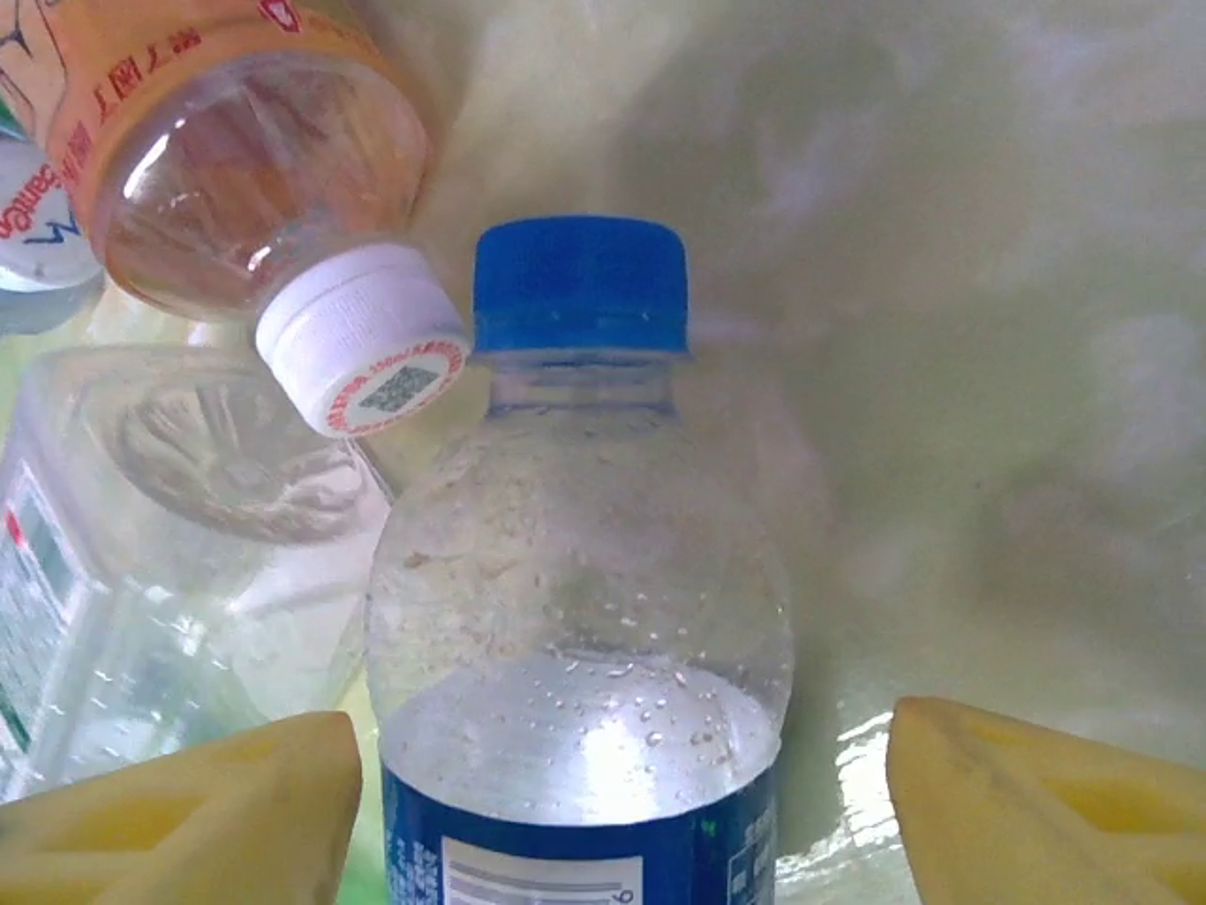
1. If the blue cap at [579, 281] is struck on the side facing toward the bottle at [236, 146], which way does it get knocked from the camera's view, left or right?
right
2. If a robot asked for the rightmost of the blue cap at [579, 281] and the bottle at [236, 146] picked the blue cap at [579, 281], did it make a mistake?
no
